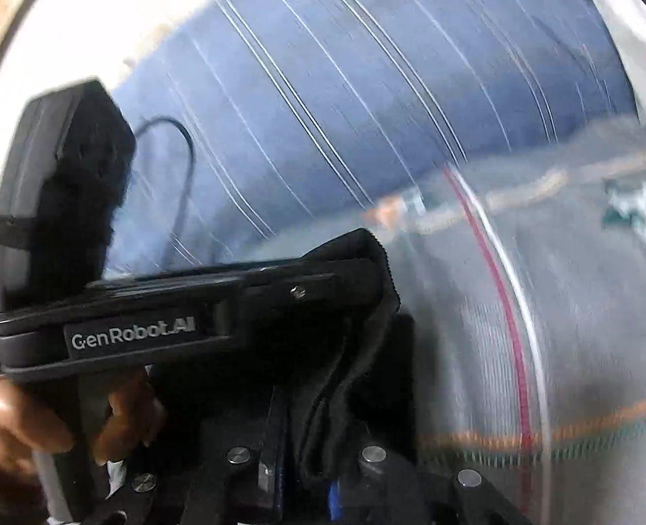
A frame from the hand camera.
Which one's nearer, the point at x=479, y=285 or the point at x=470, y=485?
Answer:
the point at x=470, y=485
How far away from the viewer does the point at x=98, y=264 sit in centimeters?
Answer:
roughly 9.3 centimeters
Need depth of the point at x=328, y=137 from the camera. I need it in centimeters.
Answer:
roughly 41.2 centimeters
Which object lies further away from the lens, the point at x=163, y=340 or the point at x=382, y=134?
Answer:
the point at x=382, y=134
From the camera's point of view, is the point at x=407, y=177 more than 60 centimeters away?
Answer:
no
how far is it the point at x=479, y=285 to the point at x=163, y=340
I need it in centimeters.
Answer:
roughly 19.0 centimeters
